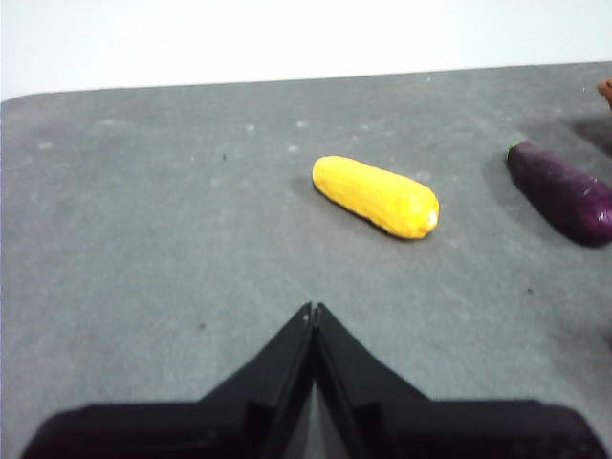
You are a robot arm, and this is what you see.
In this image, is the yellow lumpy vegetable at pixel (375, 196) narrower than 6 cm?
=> Yes
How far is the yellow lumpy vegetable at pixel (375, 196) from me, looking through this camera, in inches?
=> 13.6 in
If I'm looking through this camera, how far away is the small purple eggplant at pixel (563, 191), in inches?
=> 13.6 in
